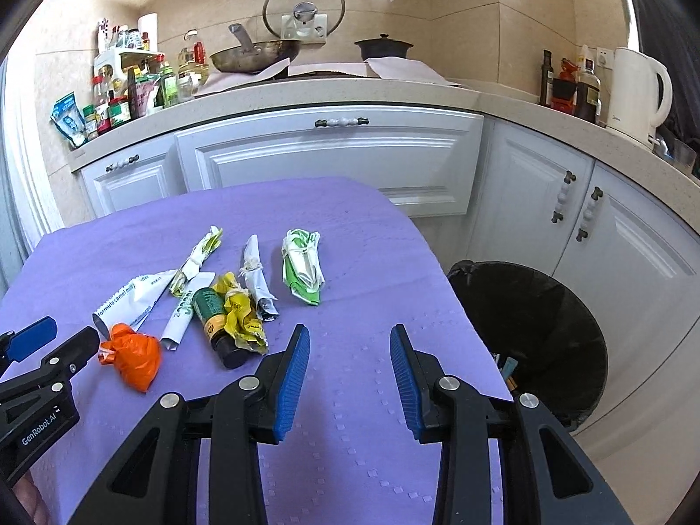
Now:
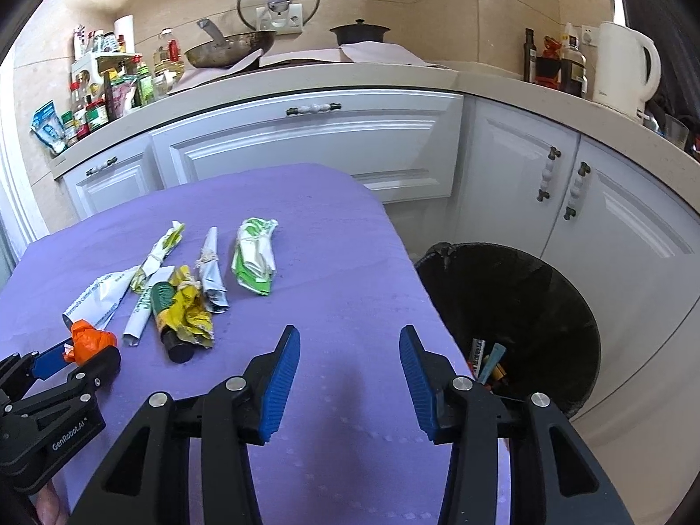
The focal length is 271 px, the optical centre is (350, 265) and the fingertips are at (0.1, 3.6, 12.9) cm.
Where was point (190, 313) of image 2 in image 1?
[243, 320]
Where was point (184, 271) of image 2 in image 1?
[230, 278]
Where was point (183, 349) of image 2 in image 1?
[238, 355]
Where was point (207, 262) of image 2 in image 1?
[253, 271]
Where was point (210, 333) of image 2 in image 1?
[265, 340]
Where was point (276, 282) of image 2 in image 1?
[324, 293]
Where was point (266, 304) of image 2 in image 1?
[318, 314]
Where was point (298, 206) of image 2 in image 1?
[338, 220]
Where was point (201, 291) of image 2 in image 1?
[251, 298]
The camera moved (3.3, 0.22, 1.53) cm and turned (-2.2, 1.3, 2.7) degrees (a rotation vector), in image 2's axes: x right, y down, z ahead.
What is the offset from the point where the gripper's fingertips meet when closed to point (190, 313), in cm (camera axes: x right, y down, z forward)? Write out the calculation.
Same point in image 1: (243, 320)
Lens distortion: too large to triangulate
Depth by eye ≈ 15.9 cm
Right of the camera ≈ -10.9 cm
Down from the camera ≈ 3.3 cm
From the fingertips = (right, down, depth) − fingertips = (-10.9, 3.3, 15.9) − (0.1, 3.6, 12.9) = (-11.0, -0.3, 3.0) cm
If I closed now, would that point be between the fingertips? no
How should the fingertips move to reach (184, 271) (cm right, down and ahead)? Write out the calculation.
Same point in image 1: (230, 278)
Lens distortion: too large to triangulate
Depth by eye ≈ 19.0 cm
Right of the camera ≈ -13.4 cm
Down from the camera ≈ 0.5 cm
From the fingertips = (right, down, depth) − fingertips = (-13.4, 0.5, 19.0) − (0.1, 3.6, 12.9) = (-13.5, -3.1, 6.1) cm
If I closed now, would that point be between the fingertips? no
